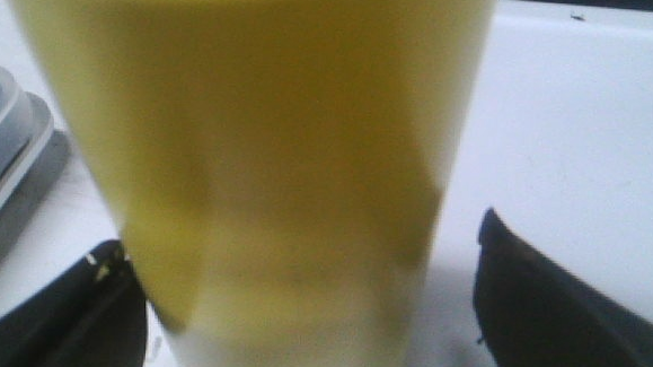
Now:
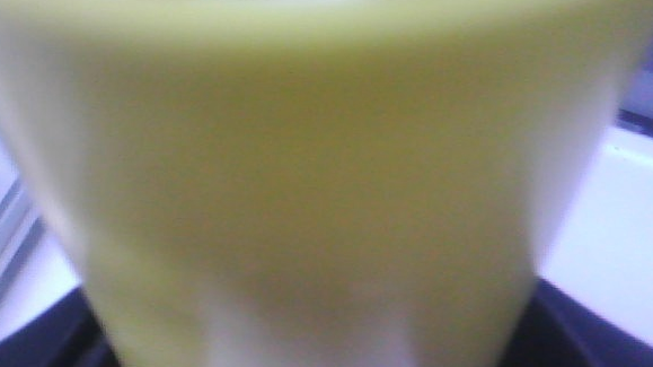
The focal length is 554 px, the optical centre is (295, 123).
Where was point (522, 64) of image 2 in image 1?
out of view
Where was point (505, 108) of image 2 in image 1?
out of view
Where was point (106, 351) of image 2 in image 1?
on the gripper
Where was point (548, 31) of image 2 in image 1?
out of view
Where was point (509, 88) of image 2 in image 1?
out of view
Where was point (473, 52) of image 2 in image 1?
out of view
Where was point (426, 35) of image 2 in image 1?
out of view
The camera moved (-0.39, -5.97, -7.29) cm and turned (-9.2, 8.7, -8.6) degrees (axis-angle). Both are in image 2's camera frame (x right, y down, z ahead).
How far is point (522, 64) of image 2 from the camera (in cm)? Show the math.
Match in image 1: out of view, so can't triangulate
Estimated depth ≈ 12.2 cm
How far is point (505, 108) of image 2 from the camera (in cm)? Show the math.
Match in image 1: out of view, so can't triangulate
Estimated depth ≈ 11.8 cm
